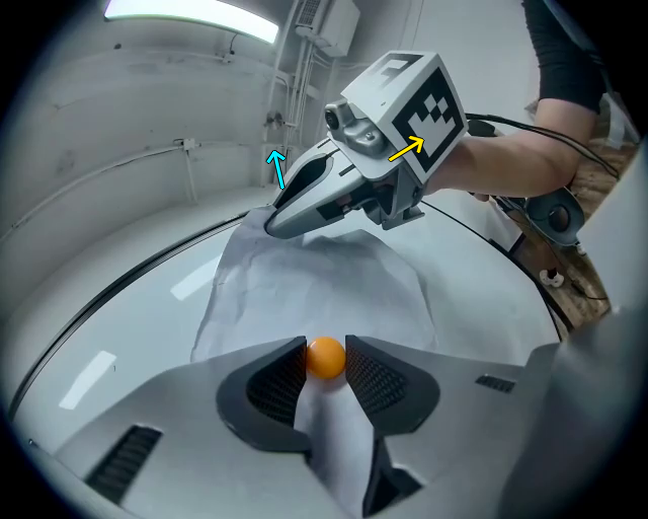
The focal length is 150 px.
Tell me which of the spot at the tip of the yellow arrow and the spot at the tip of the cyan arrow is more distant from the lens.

spot at the tip of the cyan arrow

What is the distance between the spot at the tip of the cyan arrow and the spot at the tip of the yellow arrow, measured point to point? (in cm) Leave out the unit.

202

